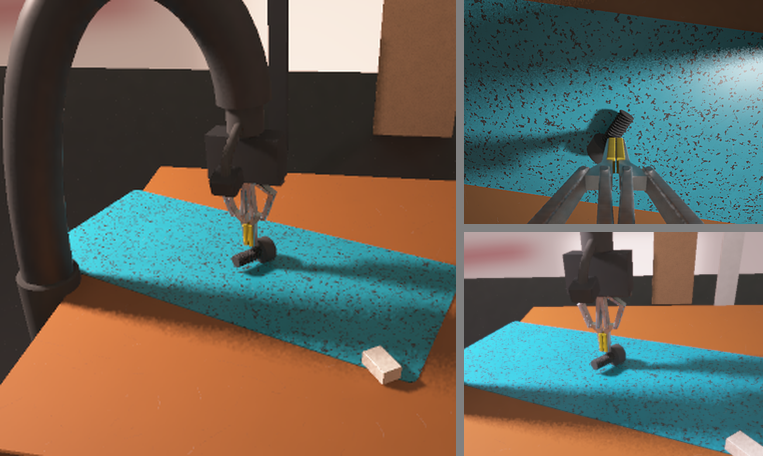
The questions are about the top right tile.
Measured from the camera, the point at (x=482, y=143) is 0.18 m away.
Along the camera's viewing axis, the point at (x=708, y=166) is 0.17 m out.
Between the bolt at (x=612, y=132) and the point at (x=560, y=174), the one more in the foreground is the bolt at (x=612, y=132).
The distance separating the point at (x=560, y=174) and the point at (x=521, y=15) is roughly 0.21 m.
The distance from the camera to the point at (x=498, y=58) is 0.15 m.
